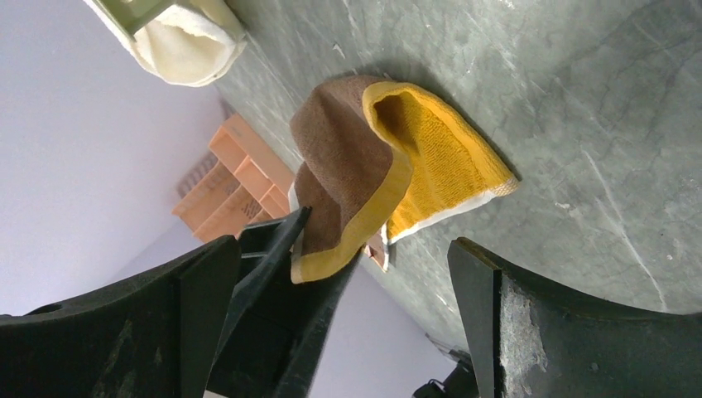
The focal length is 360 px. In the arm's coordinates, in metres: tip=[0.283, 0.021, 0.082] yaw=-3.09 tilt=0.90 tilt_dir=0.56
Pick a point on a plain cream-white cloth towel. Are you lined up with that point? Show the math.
Plain cream-white cloth towel: at (186, 46)
Spot straight below the gripper: (460, 137)
Gap right in the picture ~ -0.268 m
Gap up in the picture ~ -0.133 m, ignoring height (the point only appears above the landing spot because of the viewpoint)
Picture right, in the arm's axes = (cos(yaw), sin(yaw)) = (cos(-3.09), sin(-3.09)) = (-0.999, -0.052)
Picture up, in the arm's axes = (-sin(yaw), cos(yaw)) = (0.052, -0.999)
Move = gap right * picture right + gap up * picture up = -0.268 * (-0.999, -0.052) + (-0.133) * (0.052, -0.999) = (0.261, 0.147) m
Goal = tip + move = (0.283, 0.021) + (0.261, 0.147) = (0.544, 0.168) m
Length of the move = sqrt(0.261**2 + 0.147**2) = 0.300 m
Lined up (within 0.02 m)? 0.300 >= 0.02, so no
